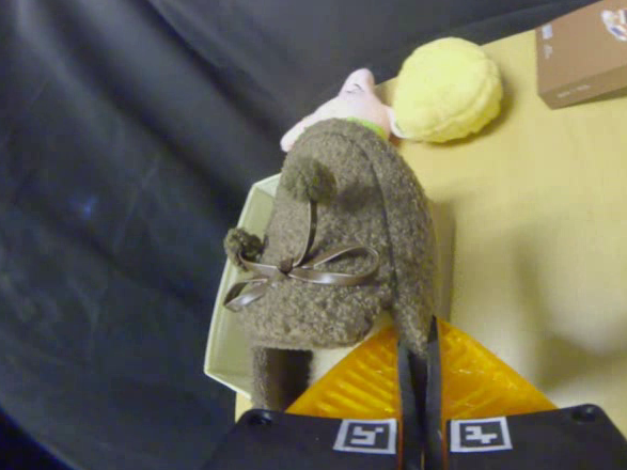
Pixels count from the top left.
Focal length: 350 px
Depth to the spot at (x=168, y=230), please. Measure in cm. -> 82.4
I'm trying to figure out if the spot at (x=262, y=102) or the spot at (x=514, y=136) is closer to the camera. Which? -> spot at (x=514, y=136)
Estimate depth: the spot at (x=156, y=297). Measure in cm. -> 80.8
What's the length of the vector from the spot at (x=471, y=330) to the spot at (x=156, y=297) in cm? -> 73.4
